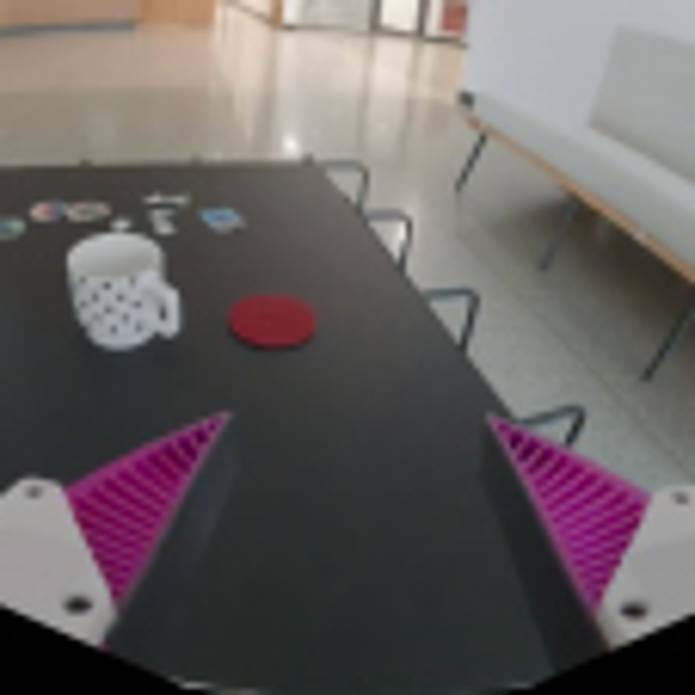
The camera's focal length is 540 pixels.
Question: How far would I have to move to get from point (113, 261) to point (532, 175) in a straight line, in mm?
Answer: It's about 2365 mm.

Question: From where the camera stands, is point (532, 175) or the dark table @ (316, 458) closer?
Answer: The dark table @ (316, 458) is closer to the camera.

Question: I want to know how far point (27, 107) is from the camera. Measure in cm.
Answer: It's 254 cm away.

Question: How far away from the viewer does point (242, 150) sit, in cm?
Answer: Roughly 228 cm from the viewpoint.

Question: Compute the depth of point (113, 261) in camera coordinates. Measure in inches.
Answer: I'd say 20 in.

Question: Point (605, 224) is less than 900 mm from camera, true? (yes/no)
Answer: no

